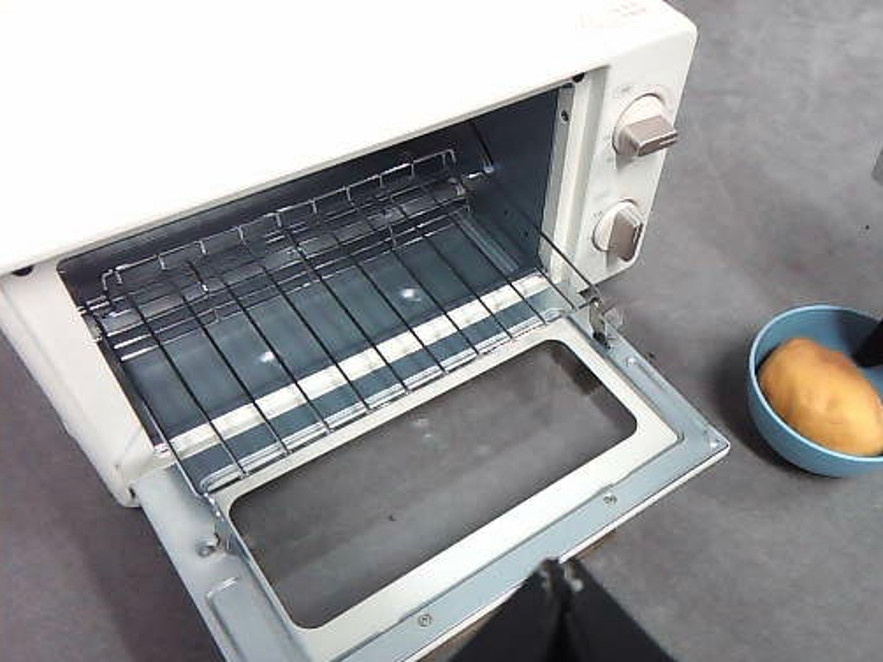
Does the bowl at (x=771, y=425) lie left or right of the jaws?
=> right
Please estimate how far the bowl at (x=771, y=425) lies ahead of the gripper tips along its pointing axis. In centimeters, please. Leave out the unit.
=> 35.7
